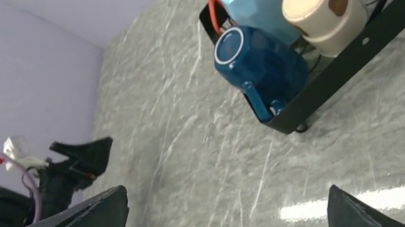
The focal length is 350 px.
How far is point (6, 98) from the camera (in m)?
0.871
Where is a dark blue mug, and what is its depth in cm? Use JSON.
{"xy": [257, 62], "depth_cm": 40.8}
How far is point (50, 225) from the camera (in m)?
0.100
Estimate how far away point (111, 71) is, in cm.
100.1
